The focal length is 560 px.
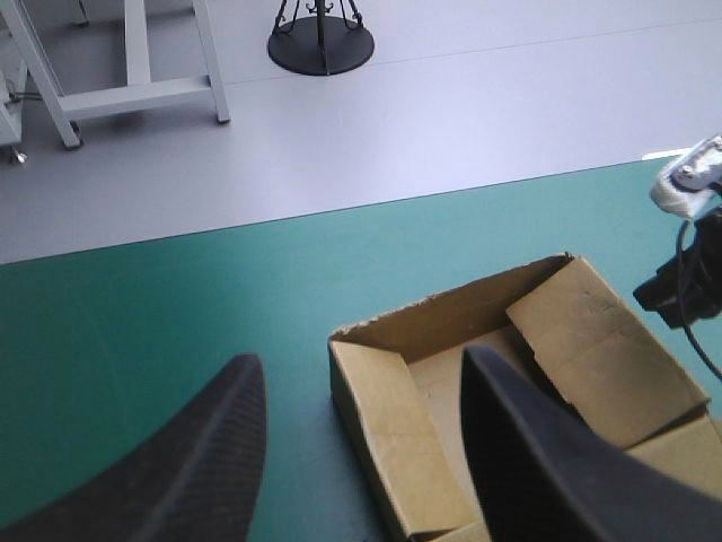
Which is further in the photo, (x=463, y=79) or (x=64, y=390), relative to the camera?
(x=463, y=79)

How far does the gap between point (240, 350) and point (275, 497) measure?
0.161 meters

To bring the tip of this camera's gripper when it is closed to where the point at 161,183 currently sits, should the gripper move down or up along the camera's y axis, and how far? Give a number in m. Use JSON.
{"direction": "up", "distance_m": 0.214}

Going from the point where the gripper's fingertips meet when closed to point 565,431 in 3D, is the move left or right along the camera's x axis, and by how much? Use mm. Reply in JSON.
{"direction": "right", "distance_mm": 29}

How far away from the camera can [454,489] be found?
0.502 m

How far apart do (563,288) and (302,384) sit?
0.931ft

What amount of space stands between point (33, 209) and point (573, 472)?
6.025ft

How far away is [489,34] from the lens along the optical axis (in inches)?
91.14

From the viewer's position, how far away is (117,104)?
174.4cm

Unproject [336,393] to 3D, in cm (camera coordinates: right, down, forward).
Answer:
(-1.9, 14.7, 54.4)

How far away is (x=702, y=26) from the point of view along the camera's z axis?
2415 millimetres

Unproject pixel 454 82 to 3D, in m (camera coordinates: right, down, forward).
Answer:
(0.361, -0.594, 2.074)

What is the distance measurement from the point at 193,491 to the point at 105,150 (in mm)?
1929

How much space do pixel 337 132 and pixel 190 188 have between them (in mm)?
514

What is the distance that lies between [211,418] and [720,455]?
47.4 cm

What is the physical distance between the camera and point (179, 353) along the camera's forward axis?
2.013 feet

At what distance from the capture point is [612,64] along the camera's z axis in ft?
7.215

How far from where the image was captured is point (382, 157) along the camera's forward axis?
1790 millimetres

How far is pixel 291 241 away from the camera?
0.722m

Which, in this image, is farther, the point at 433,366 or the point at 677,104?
the point at 677,104

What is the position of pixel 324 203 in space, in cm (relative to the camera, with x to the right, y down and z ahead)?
(-9.5, -11.7, 164.9)

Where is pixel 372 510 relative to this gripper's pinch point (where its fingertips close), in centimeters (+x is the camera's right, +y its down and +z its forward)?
(1.3, 21.1, 38.8)

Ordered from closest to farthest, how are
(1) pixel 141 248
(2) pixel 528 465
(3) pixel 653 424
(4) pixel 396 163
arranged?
(2) pixel 528 465 → (3) pixel 653 424 → (1) pixel 141 248 → (4) pixel 396 163

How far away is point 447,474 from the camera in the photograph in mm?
507

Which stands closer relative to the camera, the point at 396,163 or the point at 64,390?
the point at 64,390

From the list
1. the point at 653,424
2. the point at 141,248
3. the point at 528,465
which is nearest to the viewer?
the point at 528,465

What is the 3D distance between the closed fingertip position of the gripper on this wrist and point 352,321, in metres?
0.526
